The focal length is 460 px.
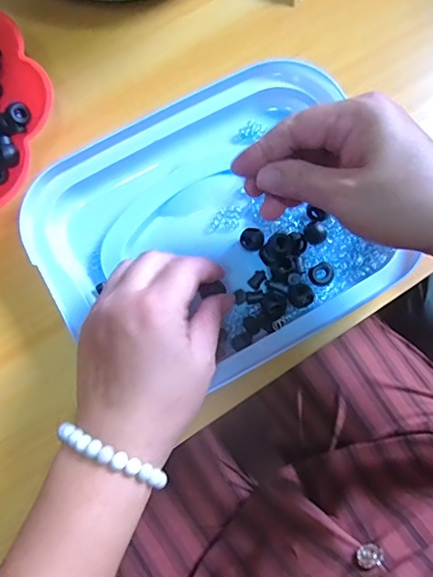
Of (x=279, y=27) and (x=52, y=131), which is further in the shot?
(x=279, y=27)

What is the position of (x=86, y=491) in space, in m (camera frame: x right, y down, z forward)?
(-0.064, 0.099, 0.223)

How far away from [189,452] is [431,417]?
0.211m

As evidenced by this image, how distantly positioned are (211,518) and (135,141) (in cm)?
32.1

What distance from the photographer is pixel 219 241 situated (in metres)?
0.356

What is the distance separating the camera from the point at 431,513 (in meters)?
0.271

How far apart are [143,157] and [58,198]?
76 mm

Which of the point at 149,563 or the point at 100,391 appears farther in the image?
the point at 149,563

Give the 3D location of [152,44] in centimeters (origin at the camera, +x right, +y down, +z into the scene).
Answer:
(-5.7, -21.9, 41.3)

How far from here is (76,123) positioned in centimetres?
38.6

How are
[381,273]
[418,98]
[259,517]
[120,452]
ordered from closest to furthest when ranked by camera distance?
1. [120,452]
2. [381,273]
3. [259,517]
4. [418,98]

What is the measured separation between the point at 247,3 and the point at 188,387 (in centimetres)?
36.8

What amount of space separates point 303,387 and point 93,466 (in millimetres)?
227

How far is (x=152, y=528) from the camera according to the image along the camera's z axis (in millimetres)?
370

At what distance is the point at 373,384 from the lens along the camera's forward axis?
397 mm

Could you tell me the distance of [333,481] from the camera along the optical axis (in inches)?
14.18

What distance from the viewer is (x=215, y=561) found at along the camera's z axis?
1.189ft

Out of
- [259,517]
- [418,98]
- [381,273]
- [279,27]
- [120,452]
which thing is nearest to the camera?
[120,452]

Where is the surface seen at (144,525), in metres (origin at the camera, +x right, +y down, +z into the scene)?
(-0.058, 0.192, 0.370)

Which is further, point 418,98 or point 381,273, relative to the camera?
point 418,98

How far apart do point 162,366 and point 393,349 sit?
0.859ft

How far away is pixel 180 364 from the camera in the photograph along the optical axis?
0.247 meters

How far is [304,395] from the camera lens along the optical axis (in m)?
0.411
